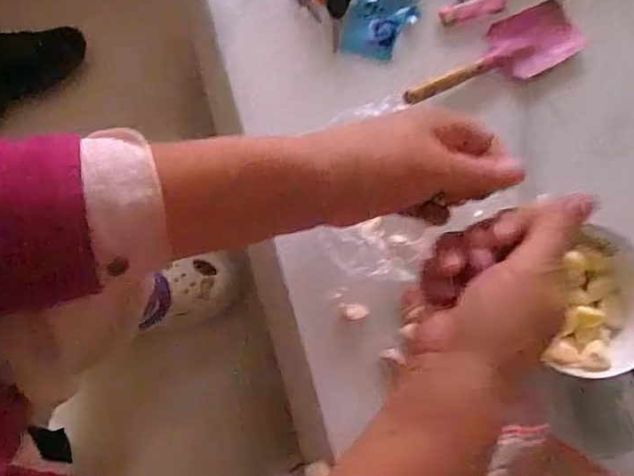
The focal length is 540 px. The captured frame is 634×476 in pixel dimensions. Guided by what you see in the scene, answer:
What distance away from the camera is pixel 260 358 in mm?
788

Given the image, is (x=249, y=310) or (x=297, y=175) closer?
(x=297, y=175)

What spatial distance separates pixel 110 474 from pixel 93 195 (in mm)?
560

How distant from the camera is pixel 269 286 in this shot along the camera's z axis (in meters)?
0.806

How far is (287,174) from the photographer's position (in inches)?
12.56

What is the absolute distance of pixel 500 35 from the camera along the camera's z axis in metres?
0.620

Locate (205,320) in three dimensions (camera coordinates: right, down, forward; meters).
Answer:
(-0.173, 0.127, 0.804)

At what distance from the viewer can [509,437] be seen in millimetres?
461

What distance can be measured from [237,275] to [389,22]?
401 mm

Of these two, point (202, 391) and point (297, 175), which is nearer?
point (297, 175)

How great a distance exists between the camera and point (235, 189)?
1.049ft

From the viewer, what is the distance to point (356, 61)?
0.596 metres

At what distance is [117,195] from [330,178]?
0.124 m

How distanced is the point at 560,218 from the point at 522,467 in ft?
0.804

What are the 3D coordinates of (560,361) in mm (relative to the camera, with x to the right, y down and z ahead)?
(196, 105, 489)

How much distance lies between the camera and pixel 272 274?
0.808 metres

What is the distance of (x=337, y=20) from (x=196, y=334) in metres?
0.473

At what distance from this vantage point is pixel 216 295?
81.0 centimetres

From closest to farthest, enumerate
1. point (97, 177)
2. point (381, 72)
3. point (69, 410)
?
point (97, 177) < point (381, 72) < point (69, 410)

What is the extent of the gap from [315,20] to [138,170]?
14.43 inches

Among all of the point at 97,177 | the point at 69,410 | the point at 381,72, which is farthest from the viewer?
the point at 69,410

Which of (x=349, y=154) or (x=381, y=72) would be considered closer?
(x=349, y=154)

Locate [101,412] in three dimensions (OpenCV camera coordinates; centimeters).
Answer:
(-32.1, 26.0, 74.8)
